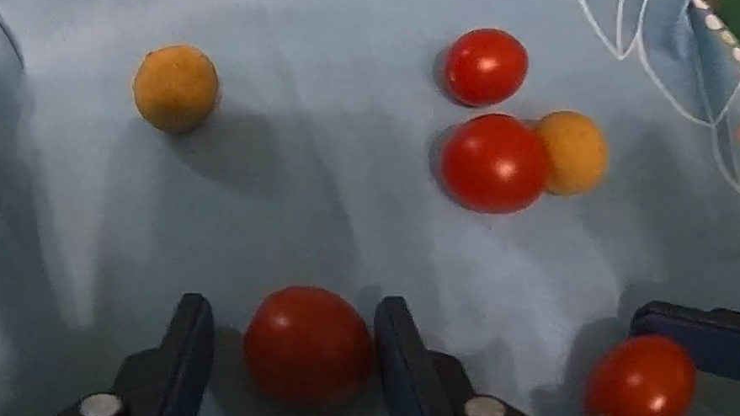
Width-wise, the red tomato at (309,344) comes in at 2.8 cm.
